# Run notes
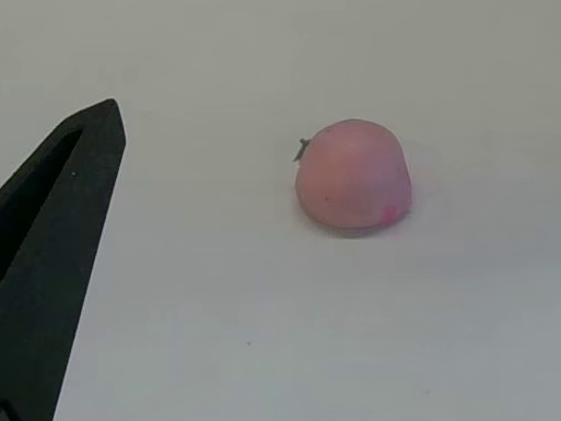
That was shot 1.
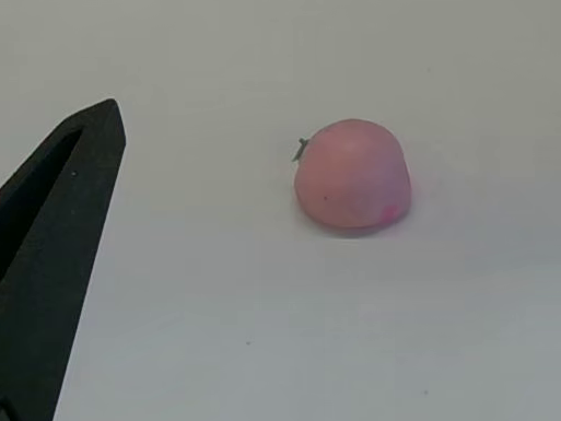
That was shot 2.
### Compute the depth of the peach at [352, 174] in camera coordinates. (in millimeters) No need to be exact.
~343 millimetres

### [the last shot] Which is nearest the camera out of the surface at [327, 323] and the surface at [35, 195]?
The surface at [35, 195]

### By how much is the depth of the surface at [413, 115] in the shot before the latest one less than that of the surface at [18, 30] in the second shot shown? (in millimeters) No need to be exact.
113 millimetres

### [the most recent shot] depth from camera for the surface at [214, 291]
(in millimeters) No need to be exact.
~351 millimetres

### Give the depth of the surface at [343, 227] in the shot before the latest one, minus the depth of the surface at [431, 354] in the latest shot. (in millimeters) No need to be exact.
52 millimetres

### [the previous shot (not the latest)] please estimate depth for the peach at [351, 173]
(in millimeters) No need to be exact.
~343 millimetres

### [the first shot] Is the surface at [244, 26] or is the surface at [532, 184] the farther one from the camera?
The surface at [244, 26]

